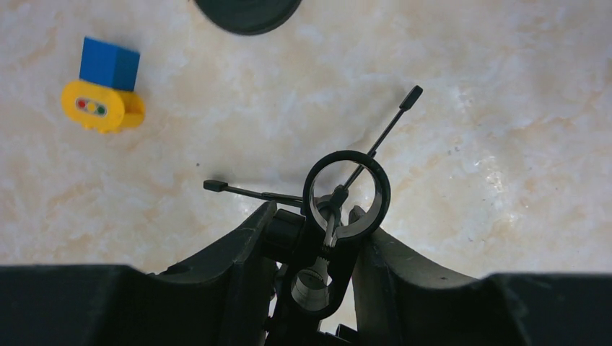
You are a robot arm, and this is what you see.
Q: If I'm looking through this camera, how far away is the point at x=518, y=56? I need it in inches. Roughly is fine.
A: About 10 in.
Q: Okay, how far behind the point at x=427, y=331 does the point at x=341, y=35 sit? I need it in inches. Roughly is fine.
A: About 9 in.
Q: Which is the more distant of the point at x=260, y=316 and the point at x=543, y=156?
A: The point at x=543, y=156.
